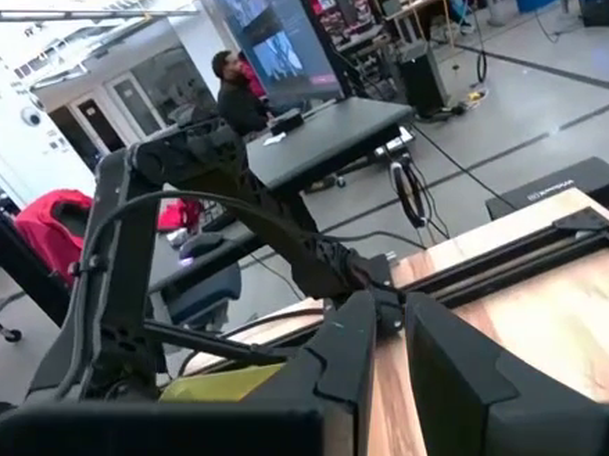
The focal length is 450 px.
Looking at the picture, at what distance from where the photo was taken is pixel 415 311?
91 mm

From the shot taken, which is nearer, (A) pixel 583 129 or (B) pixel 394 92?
(A) pixel 583 129

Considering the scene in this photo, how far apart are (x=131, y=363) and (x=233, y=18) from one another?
1.21 m

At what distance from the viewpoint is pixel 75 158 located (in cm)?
442.3

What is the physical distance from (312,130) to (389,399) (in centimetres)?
92.5

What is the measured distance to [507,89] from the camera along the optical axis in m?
3.83

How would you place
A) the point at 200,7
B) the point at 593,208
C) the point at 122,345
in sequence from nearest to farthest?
1. the point at 122,345
2. the point at 593,208
3. the point at 200,7

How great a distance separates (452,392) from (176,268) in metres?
1.11

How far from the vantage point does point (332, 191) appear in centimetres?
370.7

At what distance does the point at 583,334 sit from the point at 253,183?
16.35 inches

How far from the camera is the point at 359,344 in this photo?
7.6 cm

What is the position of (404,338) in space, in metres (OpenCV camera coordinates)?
(0.144, 0.160, 0.637)

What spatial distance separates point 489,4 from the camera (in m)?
5.43

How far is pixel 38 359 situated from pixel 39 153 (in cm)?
184.9

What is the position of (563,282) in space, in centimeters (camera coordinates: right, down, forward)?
(35.0, 7.3, 57.6)

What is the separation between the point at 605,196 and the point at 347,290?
1666mm

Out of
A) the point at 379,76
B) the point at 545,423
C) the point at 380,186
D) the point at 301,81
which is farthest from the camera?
the point at 379,76

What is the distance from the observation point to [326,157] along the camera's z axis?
1082 millimetres

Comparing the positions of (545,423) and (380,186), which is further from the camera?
(380,186)

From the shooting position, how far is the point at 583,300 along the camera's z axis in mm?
533

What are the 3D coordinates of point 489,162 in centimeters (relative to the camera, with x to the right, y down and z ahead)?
(122.6, -43.3, 289.1)

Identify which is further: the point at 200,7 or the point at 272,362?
the point at 200,7

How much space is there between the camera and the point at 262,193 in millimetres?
497
